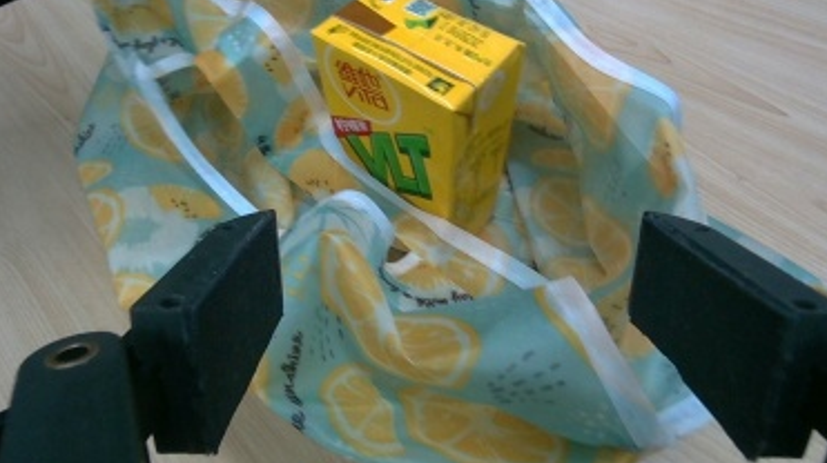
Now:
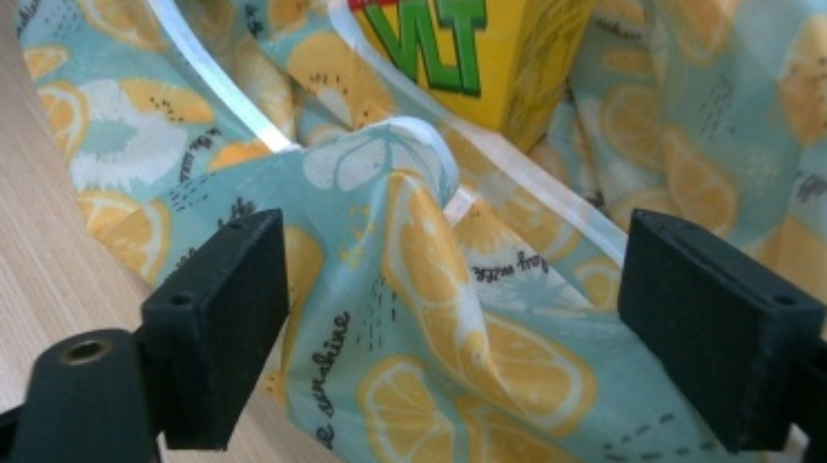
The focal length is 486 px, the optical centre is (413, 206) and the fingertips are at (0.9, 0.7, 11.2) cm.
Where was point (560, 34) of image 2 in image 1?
[487, 152]
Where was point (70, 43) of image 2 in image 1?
[114, 158]
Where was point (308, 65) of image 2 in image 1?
[304, 173]
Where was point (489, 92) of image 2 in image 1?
[437, 195]
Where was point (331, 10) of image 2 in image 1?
[321, 132]
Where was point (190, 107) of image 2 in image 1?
[202, 206]
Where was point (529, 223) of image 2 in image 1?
[465, 274]
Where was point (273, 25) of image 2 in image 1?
[277, 145]
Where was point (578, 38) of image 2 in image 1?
[504, 151]
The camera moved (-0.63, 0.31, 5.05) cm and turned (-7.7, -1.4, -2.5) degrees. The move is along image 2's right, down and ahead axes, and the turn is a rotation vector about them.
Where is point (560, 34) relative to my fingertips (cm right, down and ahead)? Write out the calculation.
Match in image 1: (487, 152)
Lens distortion: small
Corrected for the turn = (487, 152) rotated by (7.7, 1.4, 2.5) degrees = (505, 88)
Disparity in x = 505 − 560 = -55 px
Pixels from centre = 505 − 413 = 92 px
Depth = (focal length × move right − pixels from centre × move ahead) ÷ disparity = (486 × (-0.63) − 92 × 5.05) ÷ (-55) = (-306.18 − 464.6) ÷ (-55) = -770.78 ÷ (-55) = 14.0 cm
Right of the camera = (x − centre x) × depth ÷ focal length = (560 − 413) × 14.0 ÷ 486 = 4.2 cm
Down from the camera = (y − centre y) × depth ÷ focal length = (34 − 206) × 14.0 ÷ 486 = -5.0 cm
From the fingertips = (right, down, depth) − fingertips = (4.2, -5.0, 14.0) − (0.9, 0.7, 11.2) = (3.3, -5.7, 2.8) cm
Would the fingertips close on that exact spot? no
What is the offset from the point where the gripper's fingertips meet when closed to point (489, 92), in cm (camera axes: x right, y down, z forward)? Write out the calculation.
Match in image 1: (437, 195)
Lens distortion: small
Corrected for the turn = (437, 195) rotated by (7.7, 1.4, 2.5) degrees = (451, 130)
Disparity in x = 451 − 489 = -38 px
Pixels from centre = 451 − 413 = 38 px
Depth = (focal length × move right − pixels from centre × move ahead) ÷ disparity = (486 × (-0.63) − 38 × 5.05) ÷ (-38) = (-306.18 − 191.9) ÷ (-38) = -498.08 ÷ (-38) = 13.1 cm
Right of the camera = (x − centre x) × depth ÷ focal length = (489 − 413) × 13.1 ÷ 486 = 2.0 cm
Down from the camera = (y − centre y) × depth ÷ focal length = (92 − 206) × 13.1 ÷ 486 = -3.1 cm
From the fingertips = (right, down, depth) − fingertips = (2.0, -3.1, 13.1) − (0.9, 0.7, 11.2) = (1.1, -3.8, 1.9) cm
Would the fingertips close on that exact spot? no
